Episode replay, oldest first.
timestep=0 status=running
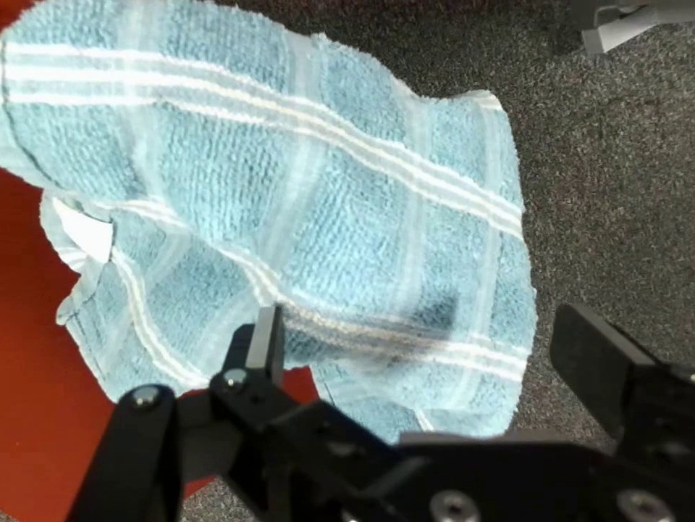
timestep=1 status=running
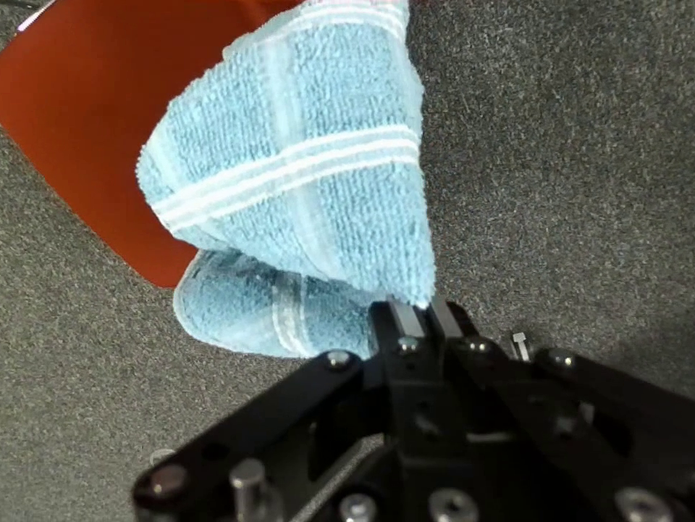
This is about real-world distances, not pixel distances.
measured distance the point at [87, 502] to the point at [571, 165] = 199 centimetres.
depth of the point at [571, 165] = 118 centimetres.
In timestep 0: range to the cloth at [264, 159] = 14 centimetres.
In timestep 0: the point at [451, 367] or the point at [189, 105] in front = The point at [189, 105].
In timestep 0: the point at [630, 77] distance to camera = 101 centimetres.
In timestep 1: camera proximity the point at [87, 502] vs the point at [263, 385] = The point at [263, 385].
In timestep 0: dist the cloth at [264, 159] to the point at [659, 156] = 119 centimetres.
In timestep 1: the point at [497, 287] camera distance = 134 centimetres.
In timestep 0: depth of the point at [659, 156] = 109 centimetres.
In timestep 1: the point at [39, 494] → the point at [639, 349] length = 211 centimetres.
